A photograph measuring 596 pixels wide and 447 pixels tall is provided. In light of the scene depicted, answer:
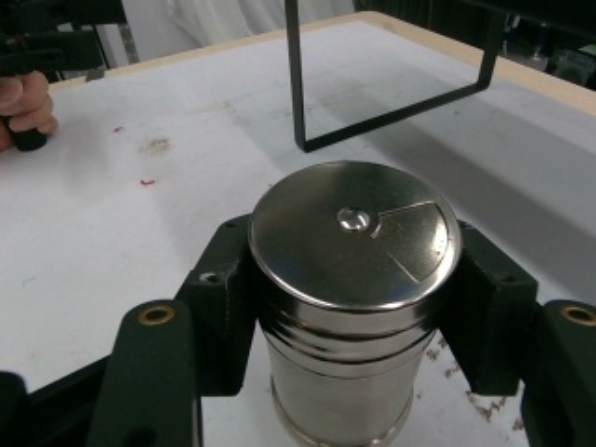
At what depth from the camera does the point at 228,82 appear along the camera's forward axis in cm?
43.0

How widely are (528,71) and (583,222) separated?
0.279 meters

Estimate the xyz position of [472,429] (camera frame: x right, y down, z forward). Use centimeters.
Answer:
(7.2, 8.5, 16.5)

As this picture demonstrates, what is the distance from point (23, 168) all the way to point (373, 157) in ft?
0.929

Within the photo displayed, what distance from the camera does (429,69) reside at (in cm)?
42.7

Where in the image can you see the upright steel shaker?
[349,287]

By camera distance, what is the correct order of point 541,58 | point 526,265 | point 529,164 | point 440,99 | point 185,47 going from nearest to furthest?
point 526,265, point 529,164, point 440,99, point 185,47, point 541,58

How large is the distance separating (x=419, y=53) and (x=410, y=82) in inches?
3.22

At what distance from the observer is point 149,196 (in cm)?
29.3

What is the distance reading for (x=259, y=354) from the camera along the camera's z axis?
0.644 feet

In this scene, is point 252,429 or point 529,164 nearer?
point 252,429

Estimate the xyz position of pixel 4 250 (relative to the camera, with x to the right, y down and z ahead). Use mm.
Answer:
(-188, 17, 260)

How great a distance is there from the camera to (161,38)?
168.8 centimetres

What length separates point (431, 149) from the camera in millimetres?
316

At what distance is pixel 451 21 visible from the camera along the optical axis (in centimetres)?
172.2

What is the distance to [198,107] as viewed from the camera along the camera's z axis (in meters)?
0.392

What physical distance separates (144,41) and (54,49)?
1.630 meters

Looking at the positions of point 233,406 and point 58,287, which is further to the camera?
point 58,287
